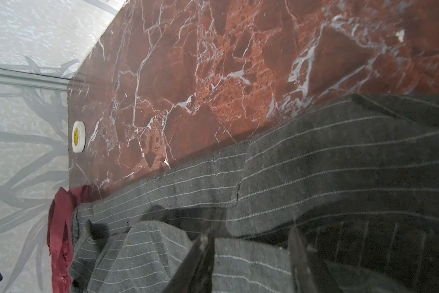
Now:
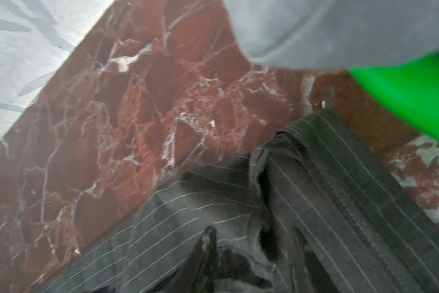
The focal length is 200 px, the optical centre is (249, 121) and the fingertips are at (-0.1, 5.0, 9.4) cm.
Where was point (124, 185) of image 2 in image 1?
[227, 106]
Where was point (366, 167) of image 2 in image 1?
out of view
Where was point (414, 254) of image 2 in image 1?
out of view
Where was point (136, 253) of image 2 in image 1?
[249, 189]
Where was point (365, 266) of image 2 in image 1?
out of view
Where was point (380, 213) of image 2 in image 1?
out of view
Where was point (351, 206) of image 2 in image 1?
out of view
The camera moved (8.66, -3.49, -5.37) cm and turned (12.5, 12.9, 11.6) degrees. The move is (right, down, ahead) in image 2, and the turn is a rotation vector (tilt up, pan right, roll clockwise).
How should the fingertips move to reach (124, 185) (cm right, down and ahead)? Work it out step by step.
Same point in image 1: (227, 106)
Lens distortion: small
Without the rotation = (227, 106) rotated by (-12.5, -12.9, -11.6) degrees = (181, 160)
Parallax in x = 181 - 124 = 57 px
Pixels from centre = 181 - 249 = -68 px
Depth = (focal length * move right - pixels from centre * move ahead) / parallax = (200 * 8.66 - (-68) * (-5.37)) / 57 = (1732 - 365.16) / 57 = 1366.84 / 57 = 24.0 cm
Right of the camera ≈ -15.0 cm
Down from the camera ≈ 7.1 cm
Offset = (right, down, depth) - fingertips = (-15.0, 7.1, 24.0) - (-0.1, 5.0, 9.4) = (-14.9, 2.1, 14.6) cm
Between the fingers? no
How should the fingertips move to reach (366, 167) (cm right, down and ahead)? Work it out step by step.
Same point in image 1: out of view, so can't triangulate
Depth ≈ 12.7 cm
Right of the camera ≈ 7.5 cm
Down from the camera ≈ 2.7 cm
Offset = (right, down, depth) - fingertips = (7.5, 2.7, 12.7) - (-0.1, 5.0, 9.4) = (7.6, -2.3, 3.3) cm
Between the fingers? no
